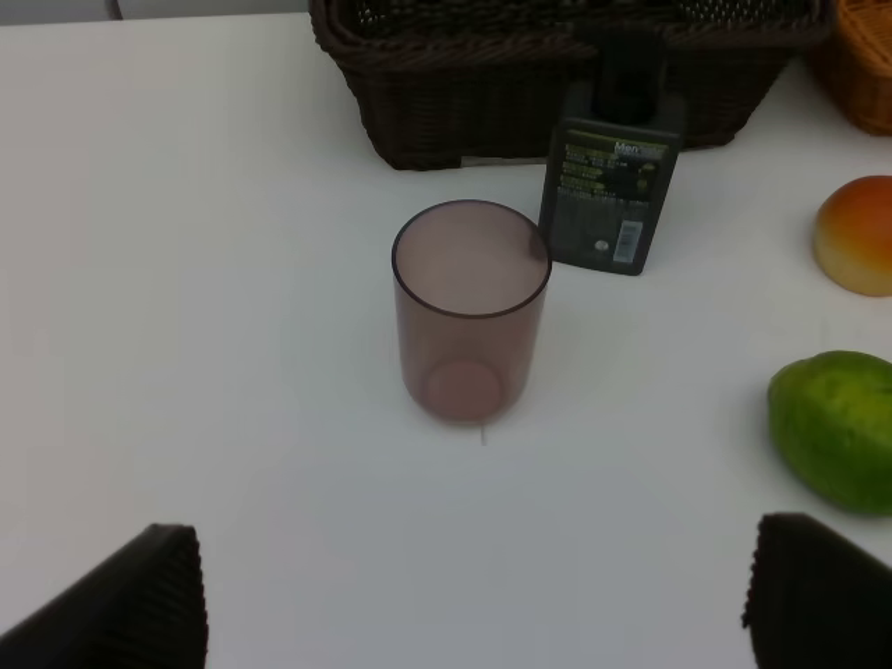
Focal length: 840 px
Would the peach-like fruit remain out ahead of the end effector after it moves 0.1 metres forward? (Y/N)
Y.
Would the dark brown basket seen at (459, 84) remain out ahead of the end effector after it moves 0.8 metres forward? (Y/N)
N.
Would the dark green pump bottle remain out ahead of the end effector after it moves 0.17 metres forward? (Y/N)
Y.
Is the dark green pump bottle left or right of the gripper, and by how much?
0.08 metres to the right.
